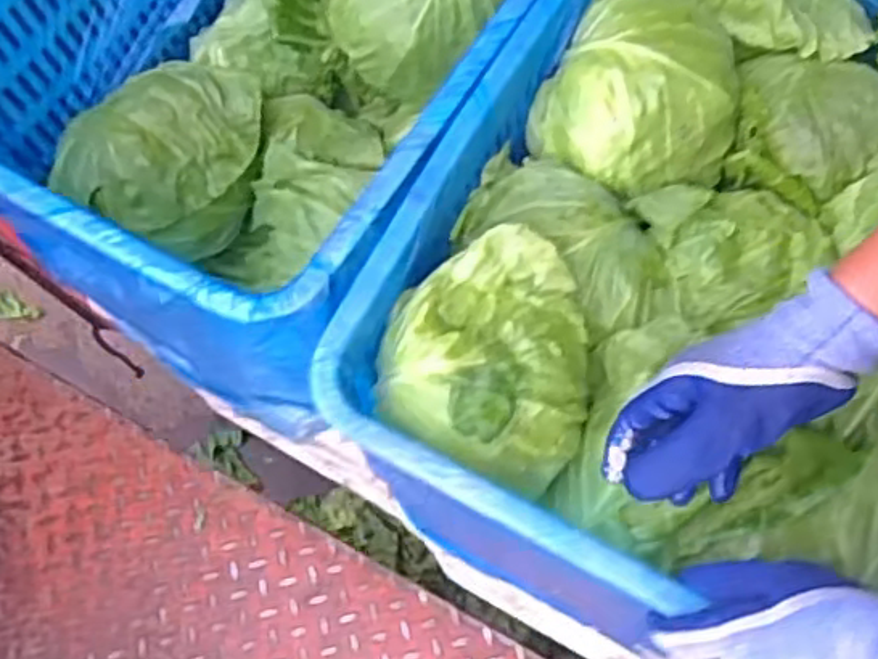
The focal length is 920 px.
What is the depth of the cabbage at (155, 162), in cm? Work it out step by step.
Endpoints: (61, 135), (251, 198)
Real size: about 19.2 cm
Size in the image = sqrt((251 - 61)^2 + (198 - 135)^2) = 200 px
Distance from the camera = focal length * real size / size in the image = 920 * 19.2 / 200 = 88.3 cm
